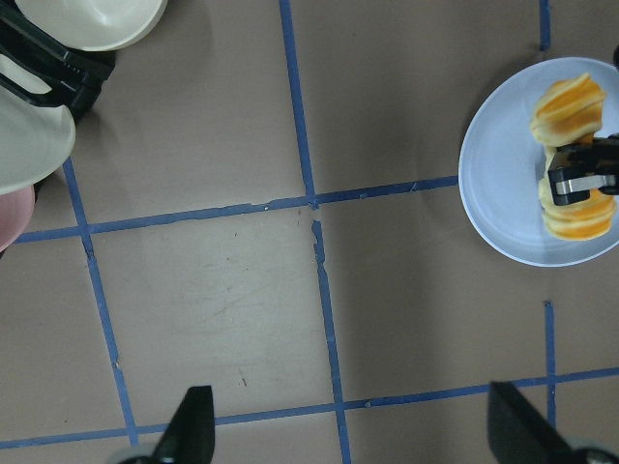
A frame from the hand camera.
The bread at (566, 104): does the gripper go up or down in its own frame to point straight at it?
up
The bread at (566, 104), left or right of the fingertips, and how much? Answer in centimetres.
right by 19.5 cm
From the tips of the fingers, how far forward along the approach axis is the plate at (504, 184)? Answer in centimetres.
approximately 30.8 cm
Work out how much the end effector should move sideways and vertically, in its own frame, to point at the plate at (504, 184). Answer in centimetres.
right by 18.1 cm and up by 7.4 cm
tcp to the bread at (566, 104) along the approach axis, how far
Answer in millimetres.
approximately 227 mm
